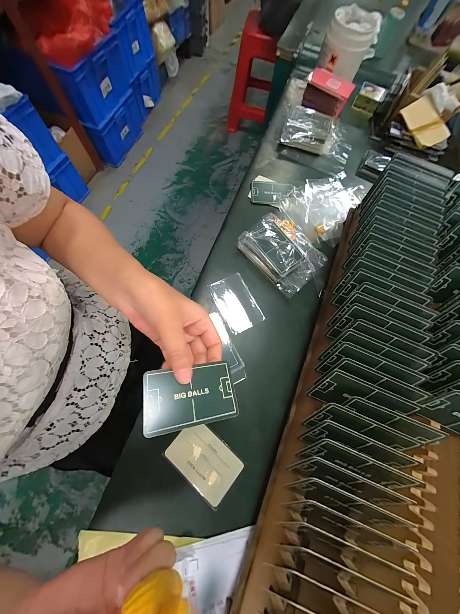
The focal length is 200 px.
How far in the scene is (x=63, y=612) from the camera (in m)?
0.134

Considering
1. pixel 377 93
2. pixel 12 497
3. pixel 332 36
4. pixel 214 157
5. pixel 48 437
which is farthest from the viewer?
pixel 214 157

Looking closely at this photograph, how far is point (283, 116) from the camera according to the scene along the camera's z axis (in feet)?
1.360

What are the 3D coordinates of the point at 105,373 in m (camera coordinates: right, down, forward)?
(-0.209, 0.112, 0.327)

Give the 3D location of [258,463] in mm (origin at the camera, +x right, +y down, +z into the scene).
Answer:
(35, 194, 242)

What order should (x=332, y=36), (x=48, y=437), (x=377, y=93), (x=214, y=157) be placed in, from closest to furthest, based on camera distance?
(x=48, y=437) < (x=332, y=36) < (x=377, y=93) < (x=214, y=157)

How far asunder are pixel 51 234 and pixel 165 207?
1.147 metres

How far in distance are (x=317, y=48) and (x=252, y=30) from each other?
1.184 meters

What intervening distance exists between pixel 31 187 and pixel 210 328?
0.217 metres

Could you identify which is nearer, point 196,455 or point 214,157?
point 196,455

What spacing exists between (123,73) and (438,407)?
6.031 feet

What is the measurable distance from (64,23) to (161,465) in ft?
5.555

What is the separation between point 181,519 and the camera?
0.725 feet

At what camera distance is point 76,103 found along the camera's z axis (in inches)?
38.98

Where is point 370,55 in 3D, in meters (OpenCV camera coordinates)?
(0.356, -0.636, 0.495)

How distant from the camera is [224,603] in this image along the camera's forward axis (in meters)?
0.202

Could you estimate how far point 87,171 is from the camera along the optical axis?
118.8 centimetres

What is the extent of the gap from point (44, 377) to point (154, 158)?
1.657 metres

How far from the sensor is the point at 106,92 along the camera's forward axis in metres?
1.059

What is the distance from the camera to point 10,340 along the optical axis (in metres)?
0.171

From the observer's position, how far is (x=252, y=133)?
1.468 metres

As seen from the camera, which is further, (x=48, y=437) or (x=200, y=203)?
(x=200, y=203)
